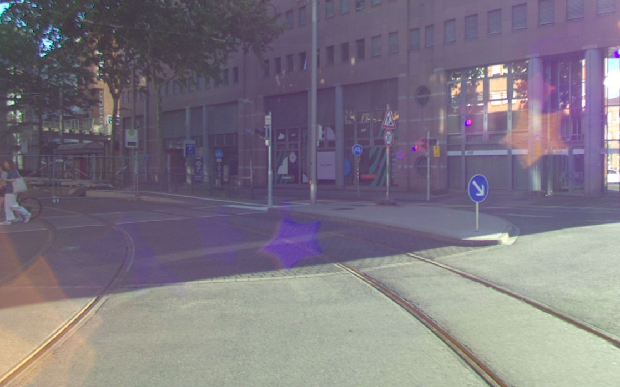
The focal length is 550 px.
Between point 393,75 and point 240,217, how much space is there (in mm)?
20441

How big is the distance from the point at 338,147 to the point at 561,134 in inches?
574

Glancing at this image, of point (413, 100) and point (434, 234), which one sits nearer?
point (434, 234)

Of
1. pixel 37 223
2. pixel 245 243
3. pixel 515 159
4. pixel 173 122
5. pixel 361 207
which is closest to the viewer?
pixel 245 243

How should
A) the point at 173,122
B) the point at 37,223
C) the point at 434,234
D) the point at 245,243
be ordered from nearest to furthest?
the point at 245,243 → the point at 434,234 → the point at 37,223 → the point at 173,122

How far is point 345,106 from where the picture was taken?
36738mm

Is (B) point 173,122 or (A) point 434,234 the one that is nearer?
(A) point 434,234

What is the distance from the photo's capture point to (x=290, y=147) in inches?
1612

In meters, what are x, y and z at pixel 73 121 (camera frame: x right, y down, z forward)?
(-31.24, -9.35, 75.60)

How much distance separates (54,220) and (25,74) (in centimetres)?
3596

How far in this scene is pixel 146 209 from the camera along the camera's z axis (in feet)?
58.0

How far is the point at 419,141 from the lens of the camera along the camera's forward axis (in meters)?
31.9

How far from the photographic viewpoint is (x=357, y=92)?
3561cm

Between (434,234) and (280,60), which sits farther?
(280,60)

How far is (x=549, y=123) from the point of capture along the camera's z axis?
89.5 ft

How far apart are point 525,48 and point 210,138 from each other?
96.7ft

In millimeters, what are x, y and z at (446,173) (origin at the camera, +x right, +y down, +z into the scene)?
(7684, -1069, 30662)

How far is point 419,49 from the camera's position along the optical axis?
31.7 m

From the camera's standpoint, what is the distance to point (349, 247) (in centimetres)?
995

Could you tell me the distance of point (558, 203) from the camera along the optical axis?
68.3 ft

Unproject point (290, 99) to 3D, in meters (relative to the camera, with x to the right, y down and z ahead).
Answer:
(-1.40, -6.72, 40.65)

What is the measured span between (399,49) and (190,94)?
945 inches

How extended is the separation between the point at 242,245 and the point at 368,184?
25795mm
